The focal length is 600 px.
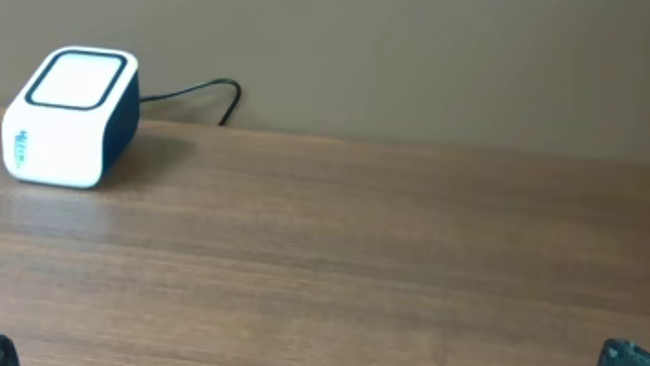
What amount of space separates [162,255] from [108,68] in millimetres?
202

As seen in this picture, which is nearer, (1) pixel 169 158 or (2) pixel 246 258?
(2) pixel 246 258

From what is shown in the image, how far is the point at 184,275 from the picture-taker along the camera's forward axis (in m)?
0.418

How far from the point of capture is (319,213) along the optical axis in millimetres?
507

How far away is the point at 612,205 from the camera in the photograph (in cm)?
56.1

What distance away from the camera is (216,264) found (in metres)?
0.433

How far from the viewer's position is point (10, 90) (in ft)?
2.127

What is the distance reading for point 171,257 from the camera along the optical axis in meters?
0.434

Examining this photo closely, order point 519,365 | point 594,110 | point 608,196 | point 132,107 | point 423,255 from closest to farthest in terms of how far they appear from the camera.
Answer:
point 519,365 < point 423,255 < point 132,107 < point 608,196 < point 594,110

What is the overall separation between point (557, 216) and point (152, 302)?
0.353m

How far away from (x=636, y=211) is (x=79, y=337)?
1.587 feet

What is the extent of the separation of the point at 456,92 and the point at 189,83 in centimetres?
28.6

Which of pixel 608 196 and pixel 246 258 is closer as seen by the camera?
pixel 246 258

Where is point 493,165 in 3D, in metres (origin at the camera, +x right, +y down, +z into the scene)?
(0.173, -0.018, 0.616)

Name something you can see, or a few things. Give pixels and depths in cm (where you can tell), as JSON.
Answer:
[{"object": "scanner", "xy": [70, 118], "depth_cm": 48.4}, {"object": "black cable", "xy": [226, 81]}]

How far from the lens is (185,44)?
2.019 feet

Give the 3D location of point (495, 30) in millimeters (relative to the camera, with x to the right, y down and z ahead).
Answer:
(171, -154, 594)

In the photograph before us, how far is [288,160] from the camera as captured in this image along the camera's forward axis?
0.590 meters
